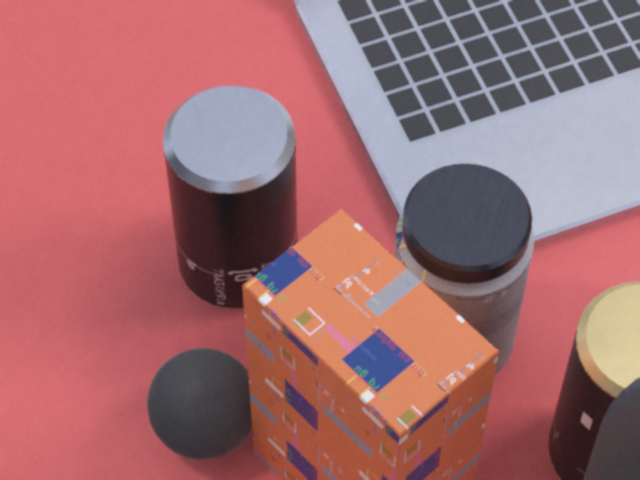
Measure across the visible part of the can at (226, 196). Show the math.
Physical span ≈ 6.4 cm
Edges: (170, 198), (296, 195)
Span in pixels = sqrt((296 - 170)^2 + (198 - 195)^2) = 126 px
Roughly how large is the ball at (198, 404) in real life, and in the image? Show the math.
Physical span ≈ 5.6 cm
Edges: (195, 348), (202, 459)
Span in pixels = sqrt((202 - 195)^2 + (459 - 348)^2) = 111 px
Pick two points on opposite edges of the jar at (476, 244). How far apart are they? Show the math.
Physical span ≈ 8.0 cm
Edges: (420, 179), (522, 298)
Span in pixels = sqrt((522 - 420)^2 + (298 - 179)^2) = 157 px
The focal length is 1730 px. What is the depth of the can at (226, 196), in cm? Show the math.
Depth = focal length * physical span / span in pixels = 1730 * 6.4 / 126 = 87.9 cm
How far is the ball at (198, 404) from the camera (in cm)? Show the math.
Depth = focal length * physical span / span in pixels = 1730 * 5.6 / 111 = 87.3 cm
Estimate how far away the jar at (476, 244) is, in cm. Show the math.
Depth = focal length * physical span / span in pixels = 1730 * 8.0 / 157 = 88.2 cm
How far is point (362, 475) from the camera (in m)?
0.783
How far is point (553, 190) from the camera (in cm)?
97.2
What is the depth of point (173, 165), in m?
0.850
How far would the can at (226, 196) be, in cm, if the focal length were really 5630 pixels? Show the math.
Depth = focal length * physical span / span in pixels = 5630 * 6.4 / 126 = 286.0 cm
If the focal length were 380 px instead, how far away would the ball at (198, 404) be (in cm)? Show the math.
Depth = focal length * physical span / span in pixels = 380 * 5.6 / 111 = 19.2 cm
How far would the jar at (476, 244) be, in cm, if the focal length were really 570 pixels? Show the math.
Depth = focal length * physical span / span in pixels = 570 * 8.0 / 157 = 29.0 cm
